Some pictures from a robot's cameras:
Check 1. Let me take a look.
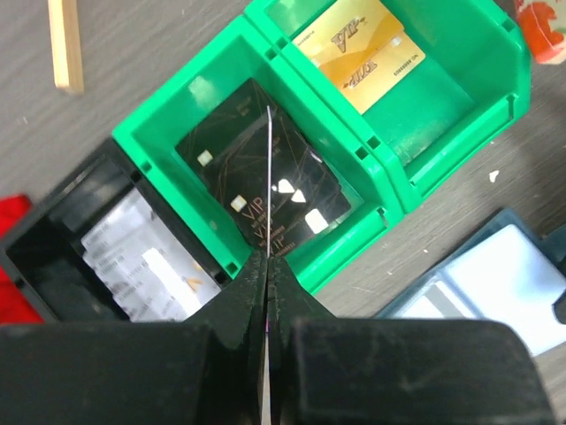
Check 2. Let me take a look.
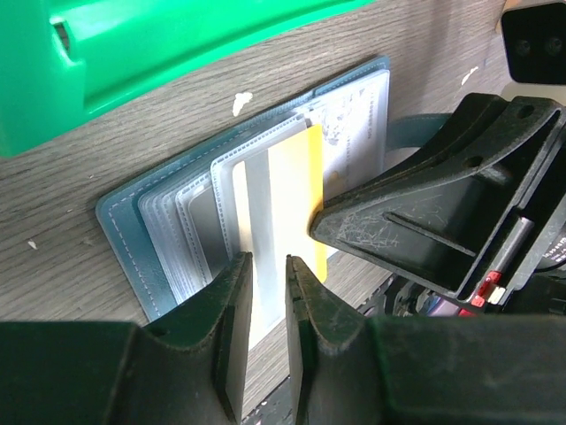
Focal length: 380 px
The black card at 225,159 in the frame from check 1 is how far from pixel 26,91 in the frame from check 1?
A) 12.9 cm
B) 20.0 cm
B)
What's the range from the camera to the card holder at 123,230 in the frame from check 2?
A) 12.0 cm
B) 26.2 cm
A)
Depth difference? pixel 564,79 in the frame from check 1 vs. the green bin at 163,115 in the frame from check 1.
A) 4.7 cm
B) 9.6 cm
A)
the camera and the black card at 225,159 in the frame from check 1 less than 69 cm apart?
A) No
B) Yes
B)
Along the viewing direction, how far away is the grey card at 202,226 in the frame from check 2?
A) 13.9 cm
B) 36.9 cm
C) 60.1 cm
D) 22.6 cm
A)
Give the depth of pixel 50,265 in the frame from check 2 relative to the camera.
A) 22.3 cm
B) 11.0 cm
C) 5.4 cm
B)
